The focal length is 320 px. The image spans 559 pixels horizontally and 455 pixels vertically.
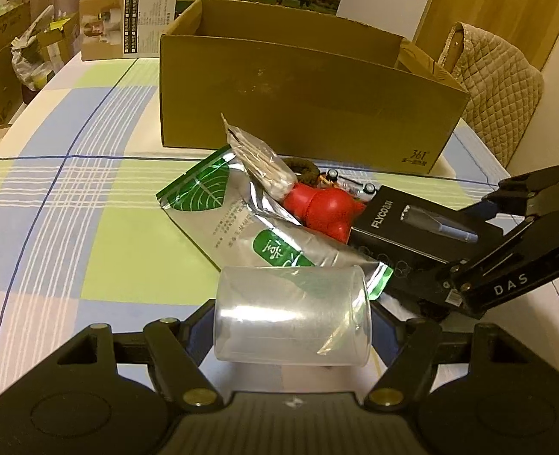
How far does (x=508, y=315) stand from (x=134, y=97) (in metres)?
0.524

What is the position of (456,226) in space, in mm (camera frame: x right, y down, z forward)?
(141, -1, 227)

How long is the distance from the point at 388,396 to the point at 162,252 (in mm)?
215

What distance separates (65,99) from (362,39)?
1.499 feet

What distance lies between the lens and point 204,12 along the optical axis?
373 millimetres

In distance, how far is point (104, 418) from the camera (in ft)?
0.157

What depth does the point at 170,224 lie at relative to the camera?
0.261 meters

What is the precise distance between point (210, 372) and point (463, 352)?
0.155 metres

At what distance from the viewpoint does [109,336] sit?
8.2 cm

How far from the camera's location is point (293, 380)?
0.191 metres

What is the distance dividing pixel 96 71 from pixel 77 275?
39.5 centimetres

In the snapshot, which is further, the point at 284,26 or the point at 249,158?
the point at 284,26

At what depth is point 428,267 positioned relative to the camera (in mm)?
208

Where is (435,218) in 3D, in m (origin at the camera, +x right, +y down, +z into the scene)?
(0.126, -0.007, 0.236)

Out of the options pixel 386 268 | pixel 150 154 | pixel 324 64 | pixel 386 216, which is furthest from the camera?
pixel 150 154

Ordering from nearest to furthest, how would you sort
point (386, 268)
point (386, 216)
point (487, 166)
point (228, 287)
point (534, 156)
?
point (228, 287)
point (386, 268)
point (386, 216)
point (487, 166)
point (534, 156)

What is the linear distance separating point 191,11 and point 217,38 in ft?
0.444

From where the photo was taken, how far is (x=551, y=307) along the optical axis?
0.873 feet

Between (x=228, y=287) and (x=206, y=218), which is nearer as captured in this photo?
(x=228, y=287)

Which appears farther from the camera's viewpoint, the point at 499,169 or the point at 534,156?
the point at 534,156

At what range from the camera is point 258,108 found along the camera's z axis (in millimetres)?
297

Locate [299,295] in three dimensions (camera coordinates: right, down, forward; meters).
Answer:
(0.008, 0.029, 0.133)

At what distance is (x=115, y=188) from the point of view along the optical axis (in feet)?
0.897
